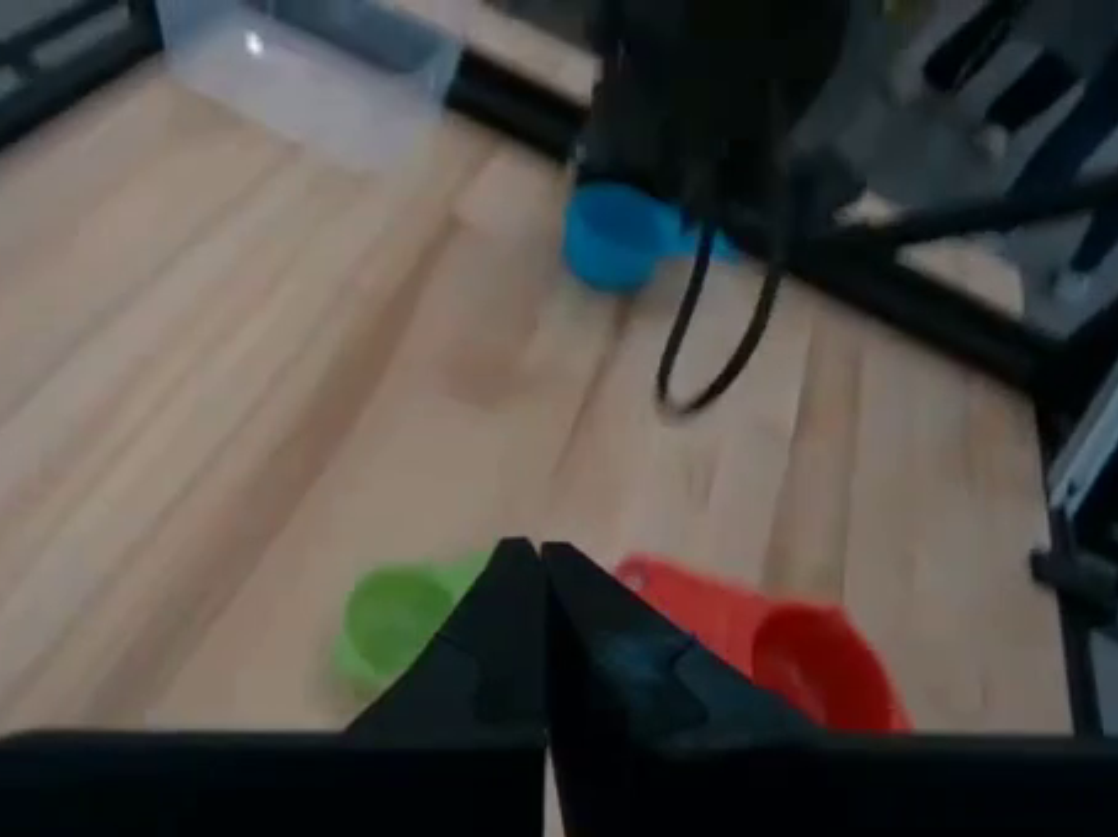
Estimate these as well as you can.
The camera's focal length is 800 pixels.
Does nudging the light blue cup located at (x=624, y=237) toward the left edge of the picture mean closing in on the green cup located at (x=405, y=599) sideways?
yes

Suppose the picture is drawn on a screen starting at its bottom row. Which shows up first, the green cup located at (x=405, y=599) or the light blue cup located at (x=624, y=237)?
the green cup

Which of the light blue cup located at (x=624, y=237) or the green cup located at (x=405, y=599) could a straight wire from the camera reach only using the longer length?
the light blue cup

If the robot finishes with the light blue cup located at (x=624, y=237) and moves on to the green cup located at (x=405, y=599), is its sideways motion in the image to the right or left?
left

